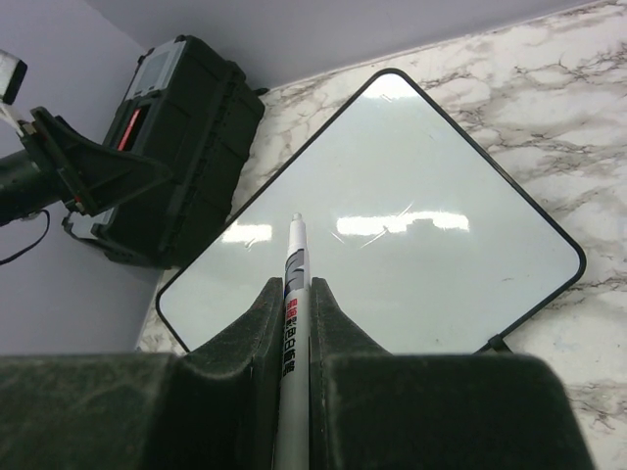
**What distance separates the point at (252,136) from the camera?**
Roughly 80.5 cm.

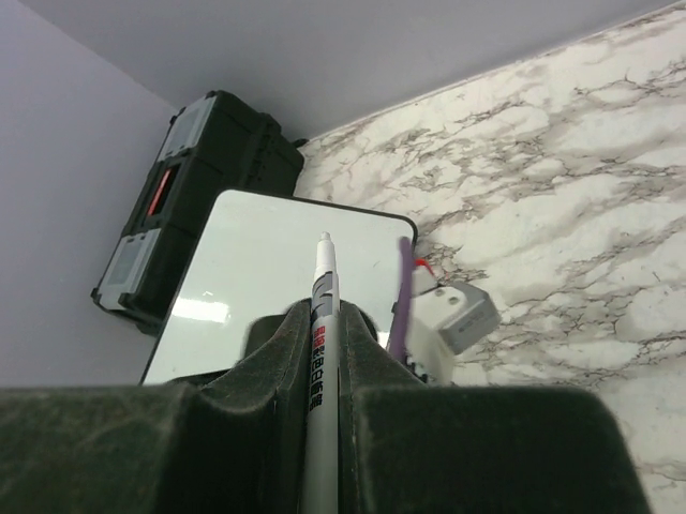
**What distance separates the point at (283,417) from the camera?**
Roughly 7.2 cm.

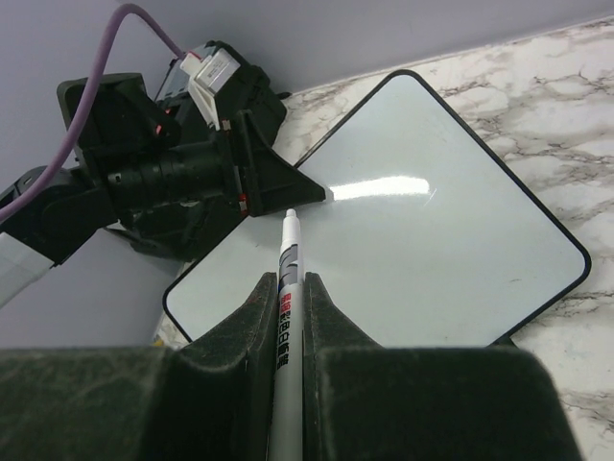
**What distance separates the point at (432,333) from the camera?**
Roughly 42.4 cm.

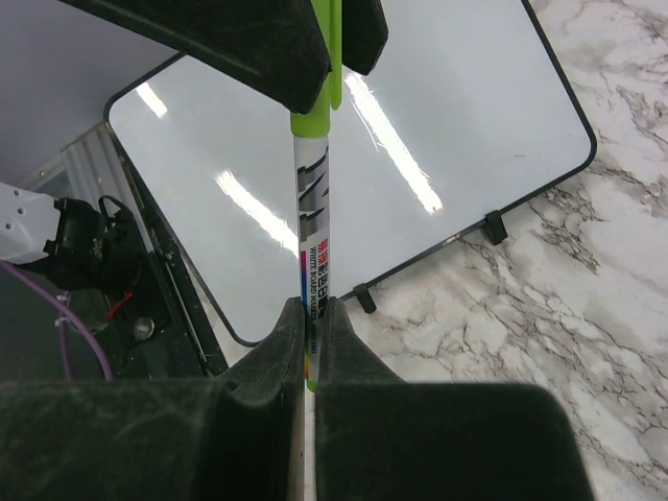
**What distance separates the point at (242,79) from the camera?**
Roughly 9.0 cm.

